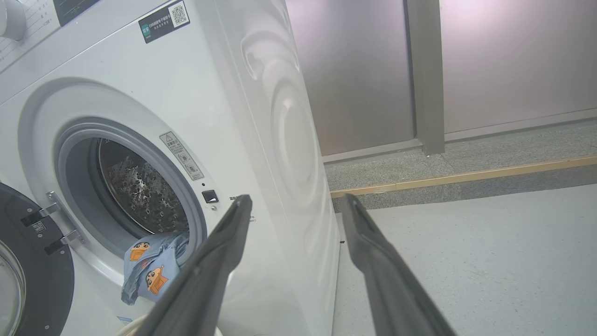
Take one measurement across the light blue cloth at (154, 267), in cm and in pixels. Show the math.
Real size ≈ 14.2 cm
Opposite edges: (152, 300), (157, 234)
Size in pixels = √((157 − 152)² + (300 − 234)²) = 66 px
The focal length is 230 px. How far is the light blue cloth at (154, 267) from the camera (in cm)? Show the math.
Depth = focal length × real size / size in pixels = 230 × 14.2 / 66 = 49.5 cm
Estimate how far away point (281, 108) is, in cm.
44.9
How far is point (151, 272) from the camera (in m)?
0.463
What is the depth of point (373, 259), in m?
0.079
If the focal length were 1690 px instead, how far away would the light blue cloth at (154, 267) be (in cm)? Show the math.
Depth = focal length × real size / size in pixels = 1690 × 14.2 / 66 = 363.6 cm
